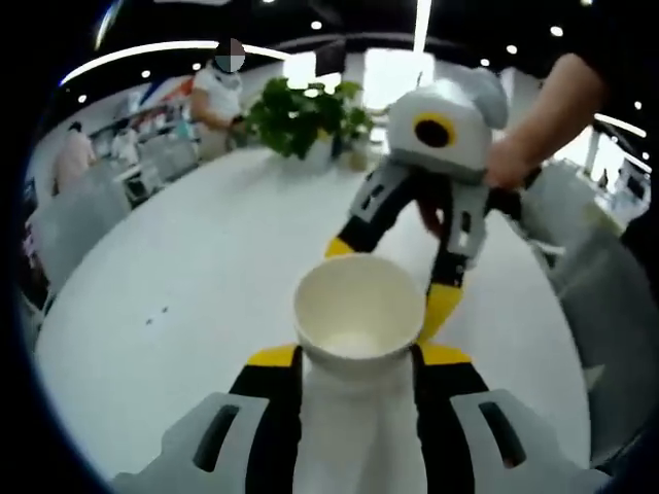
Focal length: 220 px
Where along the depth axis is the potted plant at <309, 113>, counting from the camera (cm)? 45.8 cm from the camera.
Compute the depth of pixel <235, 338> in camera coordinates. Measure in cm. Roughly 20.3 cm from the viewpoint.
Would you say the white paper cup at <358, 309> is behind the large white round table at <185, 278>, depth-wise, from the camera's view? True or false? False
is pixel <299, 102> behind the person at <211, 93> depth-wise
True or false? False
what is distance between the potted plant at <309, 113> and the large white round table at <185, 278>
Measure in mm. About 456 mm.
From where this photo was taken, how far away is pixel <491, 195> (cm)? 14.7 cm or so.
